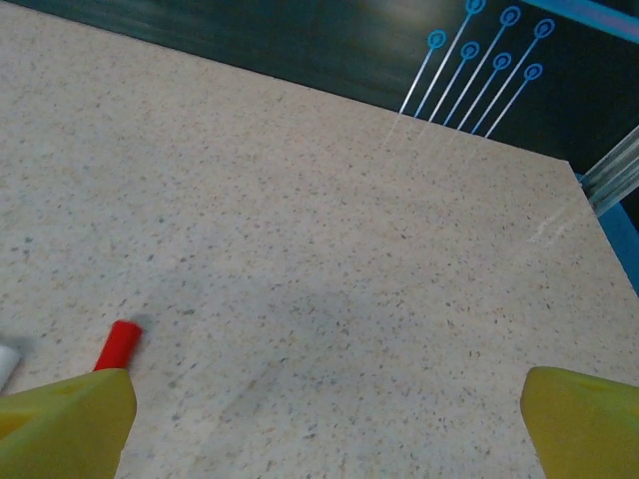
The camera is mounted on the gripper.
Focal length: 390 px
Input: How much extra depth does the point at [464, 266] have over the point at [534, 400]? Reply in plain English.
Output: The gap is 24.0 centimeters.
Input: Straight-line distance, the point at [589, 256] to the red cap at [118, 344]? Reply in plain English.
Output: Somewhere around 41.7 centimeters.
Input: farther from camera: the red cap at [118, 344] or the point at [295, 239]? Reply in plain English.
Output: I'd go with the point at [295, 239].
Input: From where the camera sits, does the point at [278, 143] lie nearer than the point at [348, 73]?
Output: Yes.
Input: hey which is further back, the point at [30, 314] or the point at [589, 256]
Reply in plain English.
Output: I'd go with the point at [589, 256].
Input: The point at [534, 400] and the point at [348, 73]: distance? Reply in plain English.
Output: ~38.9 centimeters
